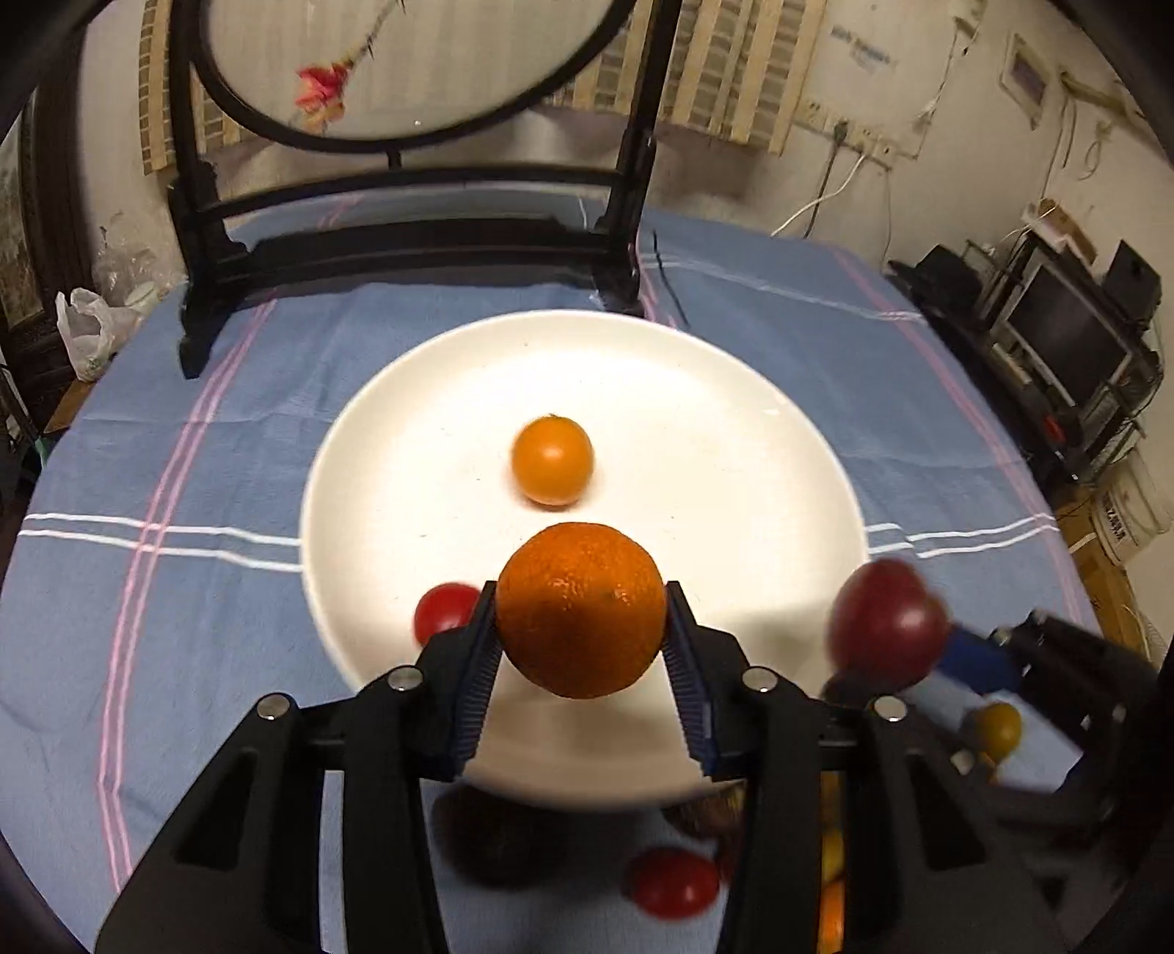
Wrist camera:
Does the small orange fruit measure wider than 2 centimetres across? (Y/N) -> Y
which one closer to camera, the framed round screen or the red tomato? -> the red tomato
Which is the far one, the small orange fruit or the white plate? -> the white plate
